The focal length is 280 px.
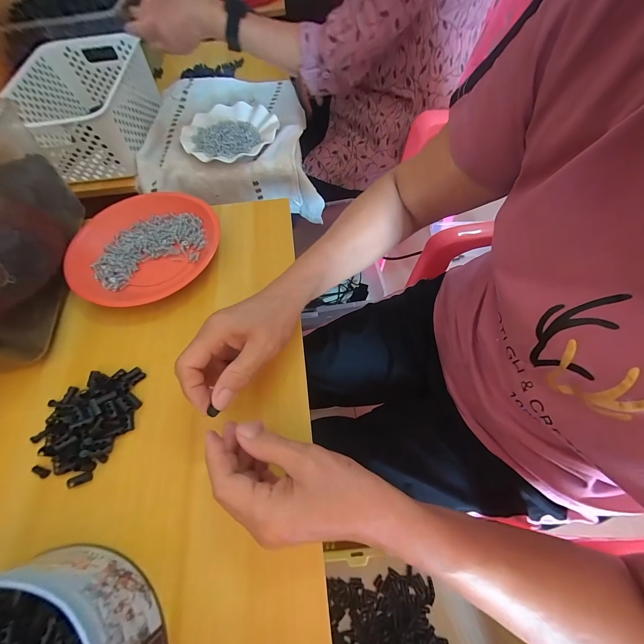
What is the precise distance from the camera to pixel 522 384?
0.796 ft

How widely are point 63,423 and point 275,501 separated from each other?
0.249 m

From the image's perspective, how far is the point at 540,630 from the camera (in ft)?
0.606

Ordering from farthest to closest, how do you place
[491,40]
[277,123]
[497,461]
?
[491,40], [277,123], [497,461]

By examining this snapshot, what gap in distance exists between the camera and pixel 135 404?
0.294m

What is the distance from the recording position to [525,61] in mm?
190

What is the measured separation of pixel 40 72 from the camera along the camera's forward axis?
547 mm

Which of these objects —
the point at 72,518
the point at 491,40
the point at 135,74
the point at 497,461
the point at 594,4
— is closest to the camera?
the point at 594,4

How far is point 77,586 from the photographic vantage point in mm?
187

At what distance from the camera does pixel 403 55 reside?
53.2cm

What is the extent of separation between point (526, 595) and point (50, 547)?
0.374 metres

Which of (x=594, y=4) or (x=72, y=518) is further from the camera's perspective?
(x=72, y=518)

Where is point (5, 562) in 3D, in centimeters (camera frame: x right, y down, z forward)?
(-26.1, 19.9, 22.8)

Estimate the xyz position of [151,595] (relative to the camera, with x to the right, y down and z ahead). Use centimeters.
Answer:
(-13.7, 22.0, 22.3)

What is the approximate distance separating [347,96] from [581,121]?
2.060ft

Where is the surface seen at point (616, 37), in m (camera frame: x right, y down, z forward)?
(0.155, -0.150, 0.146)

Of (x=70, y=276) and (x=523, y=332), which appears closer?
(x=523, y=332)

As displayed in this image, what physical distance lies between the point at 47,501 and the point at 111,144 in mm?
524

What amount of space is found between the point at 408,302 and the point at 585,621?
38.1cm

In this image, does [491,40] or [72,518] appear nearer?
[72,518]

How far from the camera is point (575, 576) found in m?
0.201

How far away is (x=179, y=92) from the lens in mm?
609

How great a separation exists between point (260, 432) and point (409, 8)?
64.7cm
